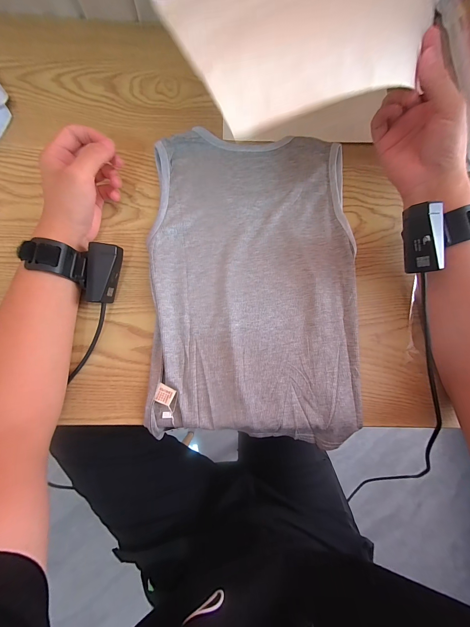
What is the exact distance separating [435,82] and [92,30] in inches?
19.58

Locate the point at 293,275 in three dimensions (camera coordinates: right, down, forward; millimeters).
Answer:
(79, -51, 323)

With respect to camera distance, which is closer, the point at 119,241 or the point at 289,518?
the point at 119,241

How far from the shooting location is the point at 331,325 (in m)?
0.310

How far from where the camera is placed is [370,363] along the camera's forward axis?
12.34 inches

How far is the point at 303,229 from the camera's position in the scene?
1.084 ft

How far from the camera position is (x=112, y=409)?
0.292 meters

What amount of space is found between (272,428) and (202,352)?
0.128 m

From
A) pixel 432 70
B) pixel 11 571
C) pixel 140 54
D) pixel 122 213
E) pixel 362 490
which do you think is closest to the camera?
pixel 11 571

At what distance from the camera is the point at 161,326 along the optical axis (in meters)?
0.292

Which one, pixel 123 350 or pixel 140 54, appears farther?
pixel 140 54

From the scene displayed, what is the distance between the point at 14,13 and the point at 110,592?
163.7cm

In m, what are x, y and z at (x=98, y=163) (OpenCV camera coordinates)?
(-0.147, -0.161, 0.257)

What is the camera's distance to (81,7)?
1.214 feet

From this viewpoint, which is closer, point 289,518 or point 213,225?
point 213,225

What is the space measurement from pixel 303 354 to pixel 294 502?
11.81 inches

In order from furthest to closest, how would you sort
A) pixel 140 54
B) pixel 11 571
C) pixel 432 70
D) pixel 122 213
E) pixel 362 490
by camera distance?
pixel 362 490 > pixel 140 54 > pixel 122 213 > pixel 432 70 > pixel 11 571

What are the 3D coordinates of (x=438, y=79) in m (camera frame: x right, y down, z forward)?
(0.195, -0.224, 0.230)

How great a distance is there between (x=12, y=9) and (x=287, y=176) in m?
0.511

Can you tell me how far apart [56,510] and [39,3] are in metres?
1.442

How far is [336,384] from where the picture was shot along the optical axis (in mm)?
302

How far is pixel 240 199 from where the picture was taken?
33.5 cm

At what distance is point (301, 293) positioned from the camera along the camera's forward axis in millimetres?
318
